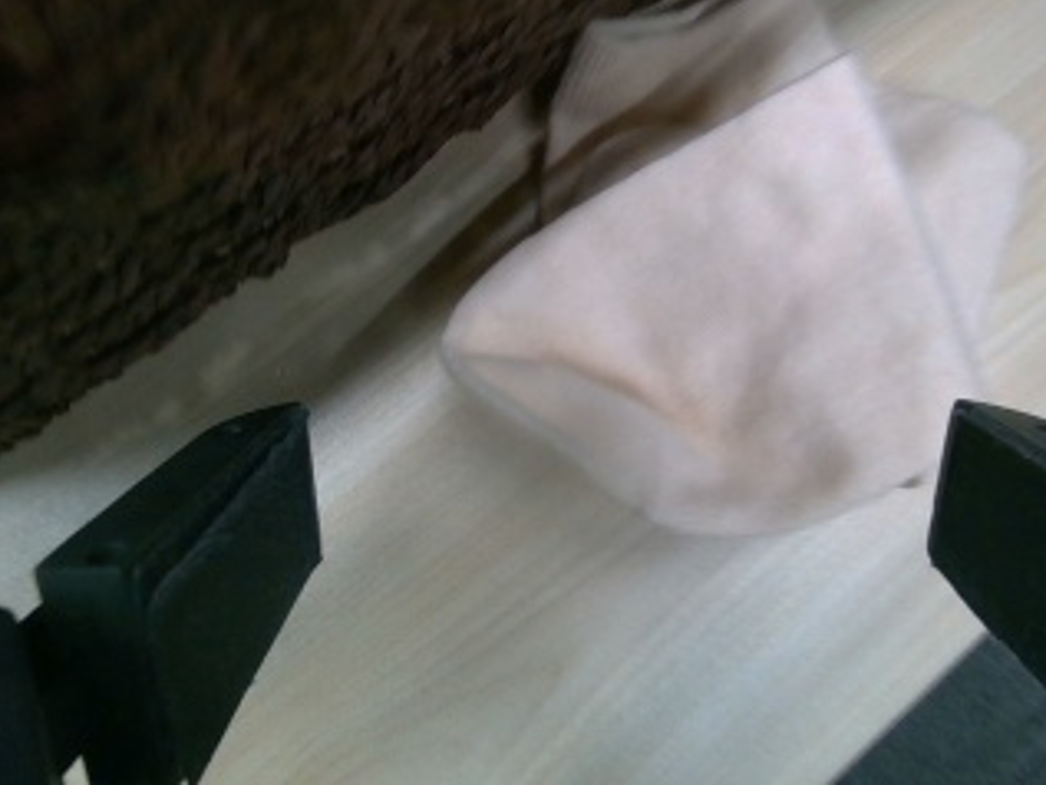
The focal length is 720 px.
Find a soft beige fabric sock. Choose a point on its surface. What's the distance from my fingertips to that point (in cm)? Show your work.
Where the fingertips would meet: at (616, 437), depth ≈ 11.4 cm
Soft beige fabric sock: at (717, 334), depth ≈ 14.1 cm
Forward = object depth - fingertip depth = 14.1 - 11.4 = 2.7 cm
Right of the fingertips ≈ 2.2 cm
Down from the fingertips ≈ -1.8 cm
Distance = √(forward² + right² + down²) = √(2.7² + 2.2² + (-1.8)²) = 3.9 cm
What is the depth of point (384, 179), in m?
0.15
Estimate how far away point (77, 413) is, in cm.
14.5
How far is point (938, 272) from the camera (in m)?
0.14
